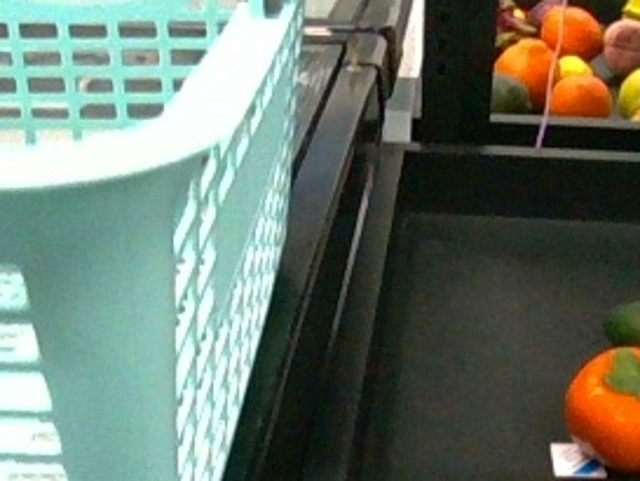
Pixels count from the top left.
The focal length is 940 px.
The spot at (620, 378) and the spot at (172, 198) differ in depth, and the closer of them is the spot at (172, 198).
The spot at (158, 43) lies at roughly 49.7 cm from the camera.
Measured point to point, the spot at (158, 43) and the spot at (123, 289) are 31.0 cm apart.
Between the spot at (409, 470) and the spot at (174, 158), the one closer to the camera is the spot at (174, 158).
Along the camera's viewing axis, the spot at (87, 369) is 21.9 cm out.
The z-distance from the camera to the spot at (123, 289) is 21.0 cm.
